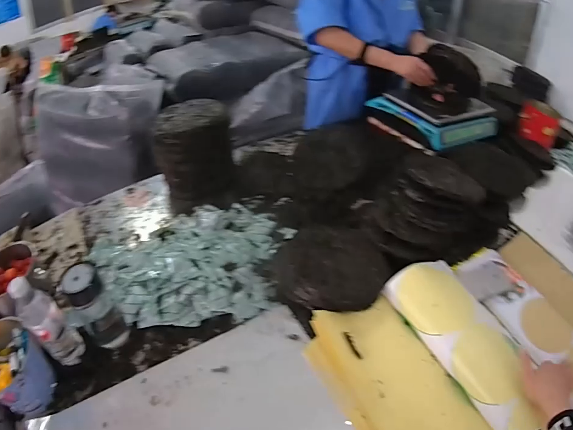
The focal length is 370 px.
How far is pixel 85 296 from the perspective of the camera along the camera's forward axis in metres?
0.516

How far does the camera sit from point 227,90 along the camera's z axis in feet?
5.574

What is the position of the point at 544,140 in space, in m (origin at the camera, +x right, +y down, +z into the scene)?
(0.904, -0.316, 1.092)

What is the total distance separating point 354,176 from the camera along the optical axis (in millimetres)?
1020

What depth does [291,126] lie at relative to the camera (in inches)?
69.37

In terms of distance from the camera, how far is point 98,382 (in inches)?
21.45

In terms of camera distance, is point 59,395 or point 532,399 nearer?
point 532,399

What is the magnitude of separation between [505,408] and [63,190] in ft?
6.119

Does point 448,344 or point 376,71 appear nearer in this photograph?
point 448,344

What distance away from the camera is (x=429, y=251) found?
2.425 feet

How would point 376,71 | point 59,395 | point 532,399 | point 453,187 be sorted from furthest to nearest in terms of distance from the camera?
1. point 376,71
2. point 453,187
3. point 59,395
4. point 532,399

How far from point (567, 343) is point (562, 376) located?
168mm

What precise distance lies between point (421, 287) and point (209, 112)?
0.613 meters

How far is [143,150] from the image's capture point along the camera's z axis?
1421 mm

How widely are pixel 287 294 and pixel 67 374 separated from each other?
44.4 cm

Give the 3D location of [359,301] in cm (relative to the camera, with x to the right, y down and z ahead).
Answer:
(12.9, 15.0, 63.5)

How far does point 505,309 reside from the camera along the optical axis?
0.618m

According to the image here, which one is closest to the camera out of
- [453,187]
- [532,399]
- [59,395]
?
[532,399]

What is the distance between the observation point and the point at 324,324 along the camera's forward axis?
60.6 cm

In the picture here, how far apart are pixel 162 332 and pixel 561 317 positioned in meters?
0.814

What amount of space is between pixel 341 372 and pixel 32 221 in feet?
2.866

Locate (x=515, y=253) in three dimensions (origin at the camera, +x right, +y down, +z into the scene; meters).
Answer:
(0.561, 0.073, 0.793)
